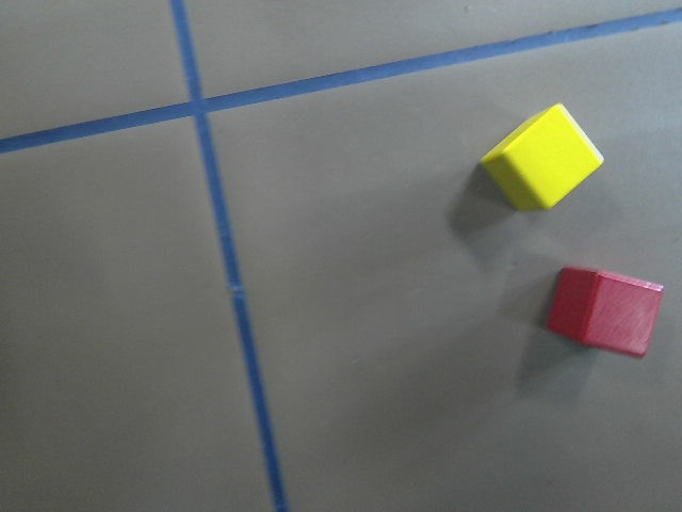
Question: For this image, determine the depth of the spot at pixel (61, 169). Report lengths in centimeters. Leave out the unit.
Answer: 33.7

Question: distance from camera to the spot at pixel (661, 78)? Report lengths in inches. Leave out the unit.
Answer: 14.2

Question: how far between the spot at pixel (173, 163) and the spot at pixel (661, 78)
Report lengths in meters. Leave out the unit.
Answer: 0.356

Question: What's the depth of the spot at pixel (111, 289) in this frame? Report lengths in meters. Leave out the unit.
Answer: 0.343

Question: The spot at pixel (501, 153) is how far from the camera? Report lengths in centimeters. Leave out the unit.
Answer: 31.4

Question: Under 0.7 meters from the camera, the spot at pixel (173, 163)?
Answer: yes

